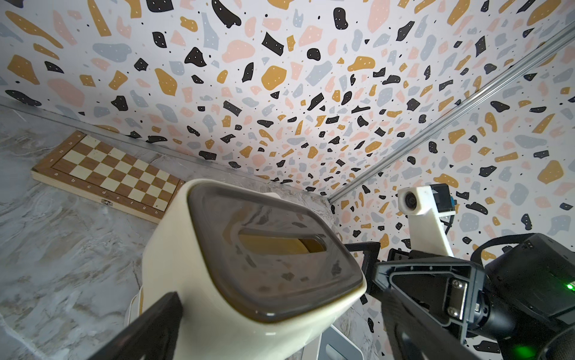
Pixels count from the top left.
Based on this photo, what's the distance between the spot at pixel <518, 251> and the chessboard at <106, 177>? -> approx 0.668 m
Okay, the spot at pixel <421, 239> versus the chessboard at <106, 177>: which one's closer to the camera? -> The spot at pixel <421, 239> is nearer the lens.
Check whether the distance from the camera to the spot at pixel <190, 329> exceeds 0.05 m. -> Yes.
